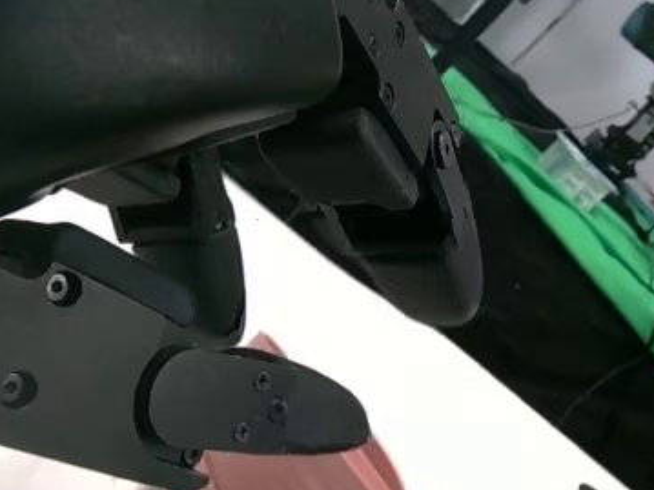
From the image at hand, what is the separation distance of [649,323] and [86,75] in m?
1.031

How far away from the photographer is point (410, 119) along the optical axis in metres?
0.120

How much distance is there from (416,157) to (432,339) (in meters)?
0.533

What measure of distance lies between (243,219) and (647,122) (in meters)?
1.041

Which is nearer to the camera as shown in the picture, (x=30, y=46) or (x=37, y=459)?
(x=30, y=46)

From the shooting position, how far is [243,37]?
0.248 feet

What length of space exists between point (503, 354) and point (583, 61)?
3.404 ft

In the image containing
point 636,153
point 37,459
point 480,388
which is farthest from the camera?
point 636,153

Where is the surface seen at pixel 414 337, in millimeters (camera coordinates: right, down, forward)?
(75, 80, 618)

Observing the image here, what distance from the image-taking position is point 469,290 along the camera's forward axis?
0.478 feet

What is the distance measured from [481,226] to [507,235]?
37mm

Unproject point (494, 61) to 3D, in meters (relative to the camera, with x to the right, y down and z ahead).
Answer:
(0.330, -0.361, 1.422)

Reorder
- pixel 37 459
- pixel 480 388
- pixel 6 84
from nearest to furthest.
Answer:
pixel 6 84 → pixel 37 459 → pixel 480 388

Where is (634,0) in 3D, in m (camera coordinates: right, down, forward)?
(0.729, -0.578, 1.699)

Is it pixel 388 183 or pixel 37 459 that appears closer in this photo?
pixel 388 183

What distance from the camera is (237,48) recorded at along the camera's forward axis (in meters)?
0.075

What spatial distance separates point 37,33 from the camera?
0.059 meters

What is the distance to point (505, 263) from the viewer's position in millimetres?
983

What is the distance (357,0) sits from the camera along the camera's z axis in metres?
0.106

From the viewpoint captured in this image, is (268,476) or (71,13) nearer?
(71,13)

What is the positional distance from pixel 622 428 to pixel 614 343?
0.467 ft

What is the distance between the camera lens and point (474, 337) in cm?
101.8

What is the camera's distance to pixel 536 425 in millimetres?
658
